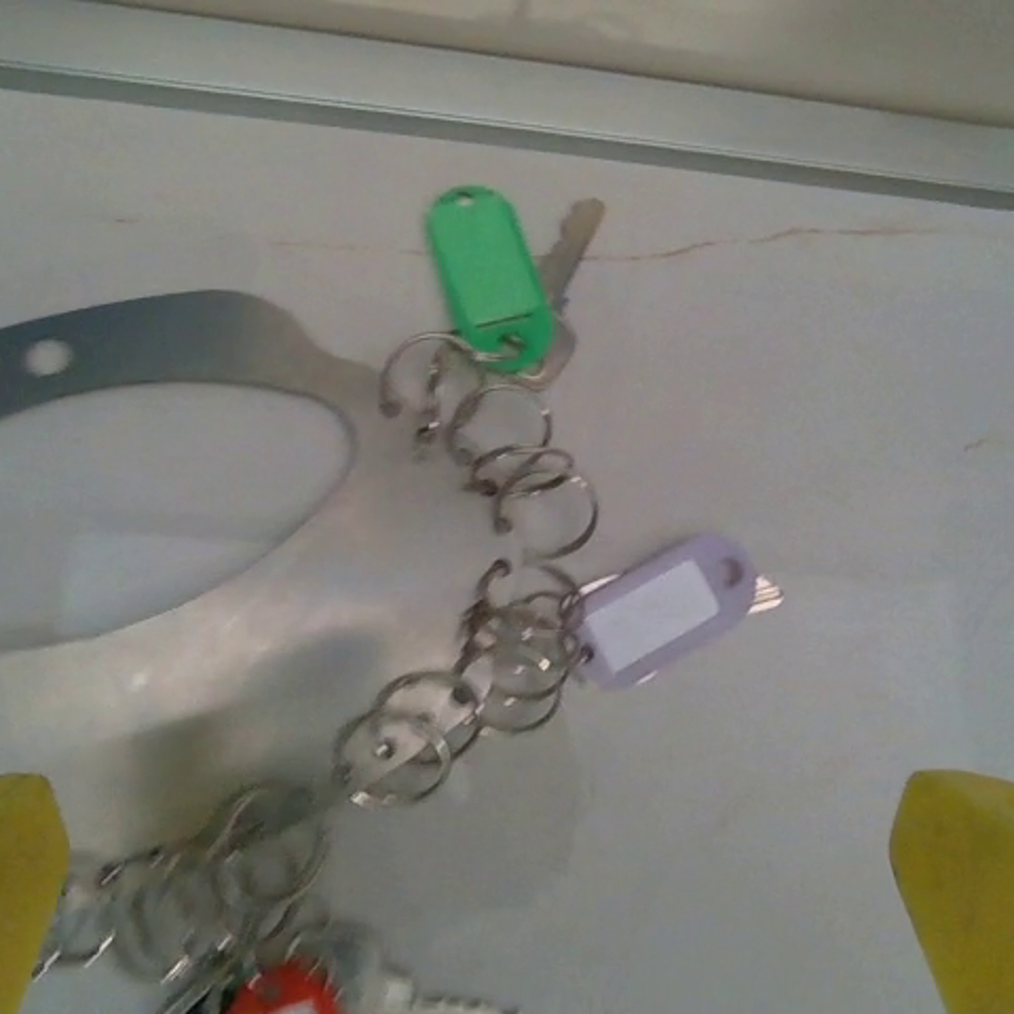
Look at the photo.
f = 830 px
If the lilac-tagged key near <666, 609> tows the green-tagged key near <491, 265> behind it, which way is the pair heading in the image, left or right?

right

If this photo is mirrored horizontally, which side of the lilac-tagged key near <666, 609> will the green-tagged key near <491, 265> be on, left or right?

right

